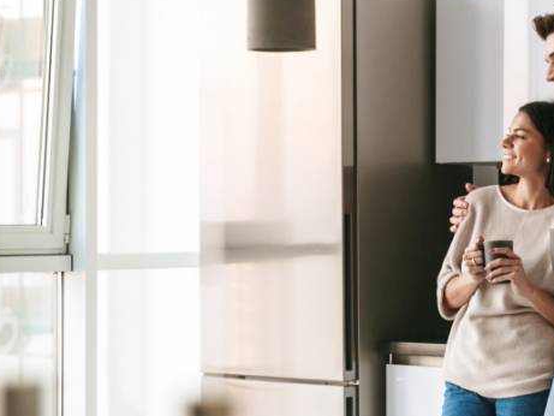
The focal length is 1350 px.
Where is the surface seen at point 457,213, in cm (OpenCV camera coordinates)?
(45, 1, 336)

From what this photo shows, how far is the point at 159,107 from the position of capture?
5.05 metres

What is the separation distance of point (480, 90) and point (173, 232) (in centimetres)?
168

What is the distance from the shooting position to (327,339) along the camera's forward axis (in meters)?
3.68

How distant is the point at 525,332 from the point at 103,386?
208 centimetres

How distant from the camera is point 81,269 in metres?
4.44

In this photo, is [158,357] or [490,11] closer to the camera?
[490,11]

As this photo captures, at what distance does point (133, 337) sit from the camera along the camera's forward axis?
500cm

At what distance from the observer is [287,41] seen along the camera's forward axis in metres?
2.14

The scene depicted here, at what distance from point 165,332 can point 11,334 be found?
2.24 feet

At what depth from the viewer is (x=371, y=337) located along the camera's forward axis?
3679 mm

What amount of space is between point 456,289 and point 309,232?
1.81 feet

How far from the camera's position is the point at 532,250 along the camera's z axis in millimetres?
3219

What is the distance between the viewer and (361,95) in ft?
12.1

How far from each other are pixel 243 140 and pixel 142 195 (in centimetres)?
129

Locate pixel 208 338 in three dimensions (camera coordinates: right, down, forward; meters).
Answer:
(-0.20, 0.38, 3.90)

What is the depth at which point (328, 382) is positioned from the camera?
3.69 metres

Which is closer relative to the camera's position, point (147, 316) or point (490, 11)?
point (490, 11)

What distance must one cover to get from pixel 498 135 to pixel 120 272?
5.82ft

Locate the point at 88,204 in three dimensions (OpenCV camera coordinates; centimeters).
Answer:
(-62, -1, 445)

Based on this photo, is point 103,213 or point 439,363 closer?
point 439,363
